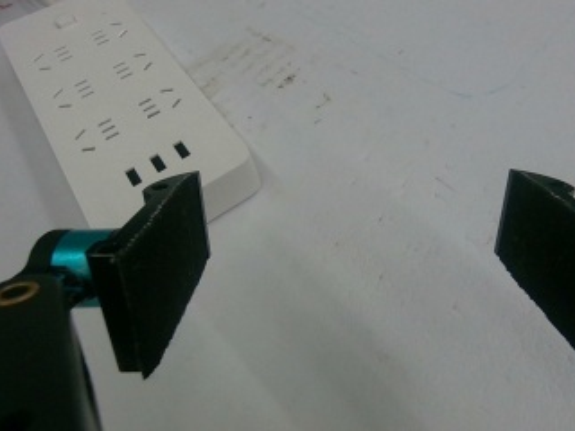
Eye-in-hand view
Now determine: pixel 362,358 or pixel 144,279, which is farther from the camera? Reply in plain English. Pixel 362,358 is further away.
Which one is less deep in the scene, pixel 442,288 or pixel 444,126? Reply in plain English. Pixel 442,288, it seems.
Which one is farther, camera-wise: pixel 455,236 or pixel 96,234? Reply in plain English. Pixel 455,236.
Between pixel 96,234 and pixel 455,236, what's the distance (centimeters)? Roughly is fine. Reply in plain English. My estimate is 17 cm.
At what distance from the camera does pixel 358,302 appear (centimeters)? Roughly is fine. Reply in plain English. Close to 19 cm.
